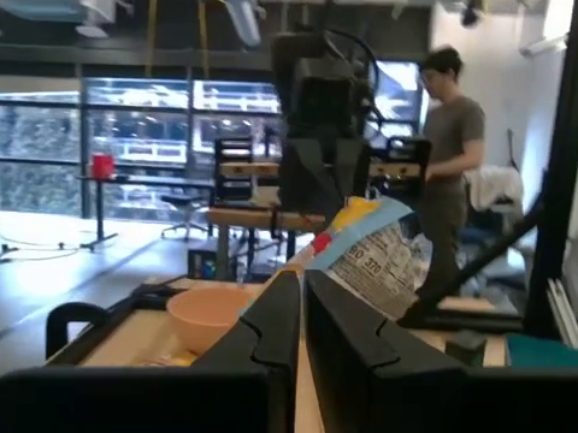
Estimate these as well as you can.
> Length of the straight line joining the spot at pixel (196,224) and the spot at pixel (105,273)?
A) 0.96 m
B) 1.58 m
B)
> Is it the spot at pixel (122,308) or the spot at pixel (438,137) that's farther from the camera?
A) the spot at pixel (438,137)
B) the spot at pixel (122,308)
A)
> Now determine: the spot at pixel (484,324) or the spot at pixel (105,273), which is farther from the camera?
A) the spot at pixel (105,273)
B) the spot at pixel (484,324)
A)
> At what distance from the camera does the spot at pixel (155,72) appear?
A) 2.17 m
B) 4.63 m
C) 3.17 m
B)
